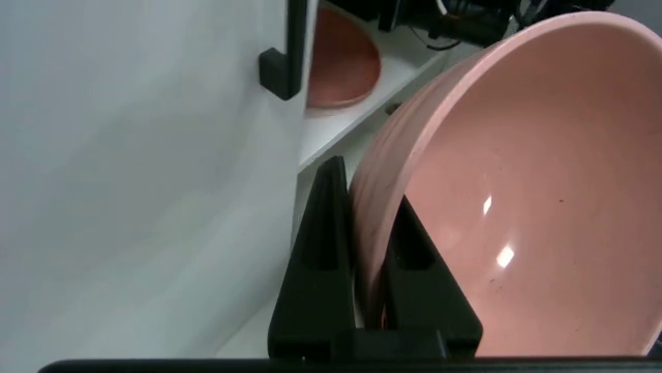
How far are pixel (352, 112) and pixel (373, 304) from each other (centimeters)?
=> 36.8 centimeters
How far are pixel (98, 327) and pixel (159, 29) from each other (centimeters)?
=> 18.8 centimeters
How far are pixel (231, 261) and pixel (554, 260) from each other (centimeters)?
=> 25.5 centimeters
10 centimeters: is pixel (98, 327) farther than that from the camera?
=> yep
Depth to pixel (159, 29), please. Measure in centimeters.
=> 12.1 centimeters
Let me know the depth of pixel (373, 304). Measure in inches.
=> 3.2 inches
